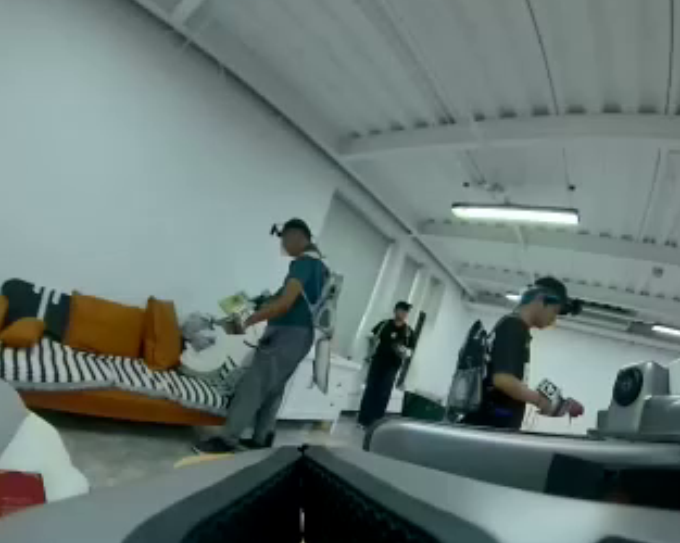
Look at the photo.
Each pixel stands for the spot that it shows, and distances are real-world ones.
Distance between the spot at pixel column 437, row 172 and the spot at pixel column 331, row 196 please

116 cm.

Given the spot at pixel column 96, row 285 and the spot at pixel column 318, row 137, return the one closer to the camera.

The spot at pixel column 96, row 285.

Which of the spot at pixel column 111, row 70 or the spot at pixel column 437, row 172 is the shorter distance from the camera?

The spot at pixel column 111, row 70.

How far is the spot at pixel column 318, row 137 located from the spot at pixel column 96, row 285?

232 cm.

